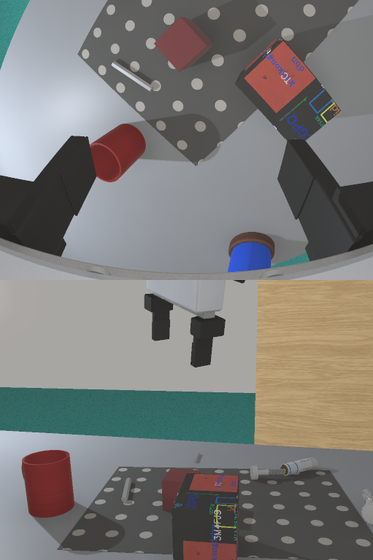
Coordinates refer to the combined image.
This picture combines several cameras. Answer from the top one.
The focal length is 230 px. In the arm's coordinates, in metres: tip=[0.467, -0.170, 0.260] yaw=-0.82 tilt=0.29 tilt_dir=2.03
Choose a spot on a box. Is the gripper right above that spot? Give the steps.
Box: at (287, 92)
Spot straight below the gripper: (236, 74)
Offset right in the image ≈ 0.058 m
Offset up in the image ≈ 0.001 m
Image right, in the arm's axes = (cos(yaw), sin(yaw)) = (cos(-0.82), sin(-0.82)) = (0.682, -0.731)
Image up, in the arm's axes = (-sin(yaw), cos(yaw)) = (0.731, 0.682)
Move = offset right · image right + offset up · image up = 0.058 · (0.682, -0.731) + 0.001 · (0.731, 0.682) = (0.040, -0.042) m
New position = tip + move = (0.467, -0.170) + (0.040, -0.042) = (0.507, -0.212) m
Length of the move = √(0.040² + (-0.042)²) = 0.058 m
Lined up (within 0.02 m)? 0.058 ≥ 0.02, so no
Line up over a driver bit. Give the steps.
Driver bit: at (132, 76)
Spot straight below the gripper: (236, 74)
Offset right in the image ≈ -0.155 m
Offset up in the image ≈ -0.009 m
Image right, in the arm's axes = (cos(yaw), sin(yaw)) = (cos(-0.82), sin(-0.82)) = (0.682, -0.731)
Image up, in the arm's axes = (-sin(yaw), cos(yaw)) = (0.731, 0.682)
Move = offset right · image right + offset up · image up = -0.155 · (0.682, -0.731) + (-0.009) · (0.731, 0.682) = (-0.112, 0.107) m
New position = tip + move = (0.467, -0.170) + (-0.112, 0.107) = (0.355, -0.063) m
Length of the move = √((-0.112)² + 0.107²) = 0.155 m
Lined up already (within 0.02 m)? 0.155 ≥ 0.02, so no
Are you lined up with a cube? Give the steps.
Cube: at (183, 44)
Spot straight below the gripper: (236, 74)
Offset right in the image ≈ -0.061 m
Offset up in the image ≈ 0.040 m
Image right, in the arm's axes = (cos(yaw), sin(yaw)) = (cos(-0.82), sin(-0.82)) = (0.682, -0.731)
Image up, in the arm's axes = (-sin(yaw), cos(yaw)) = (0.731, 0.682)
Move = offset right · image right + offset up · image up = -0.061 · (0.682, -0.731) + 0.040 · (0.731, 0.682) = (-0.012, 0.072) m
New position = tip + move = (0.467, -0.170) + (-0.012, 0.072) = (0.455, -0.098) m
Length of the move = √((-0.012)² + 0.072²) = 0.073 m
Lined up (within 0.02 m)? 0.073 ≥ 0.02, so no
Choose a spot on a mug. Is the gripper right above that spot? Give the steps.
Mug: at (123, 149)
Spot straight below the gripper: (236, 74)
Offset right in the image ≈ -0.148 m
Offset up in the image ≈ -0.107 m
Image right, in the arm's axes = (cos(yaw), sin(yaw)) = (cos(-0.82), sin(-0.82)) = (0.682, -0.731)
Image up, in the arm's axes = (-sin(yaw), cos(yaw)) = (0.731, 0.682)
Move = offset right · image right + offset up · image up = -0.148 · (0.682, -0.731) + (-0.107) · (0.731, 0.682) = (-0.179, 0.035) m
New position = tip + move = (0.467, -0.170) + (-0.179, 0.035) = (0.288, -0.135) m
Length of the move = √((-0.179)² + 0.035²) = 0.182 m
Lined up (within 0.02 m)? 0.182 ≥ 0.02, so no
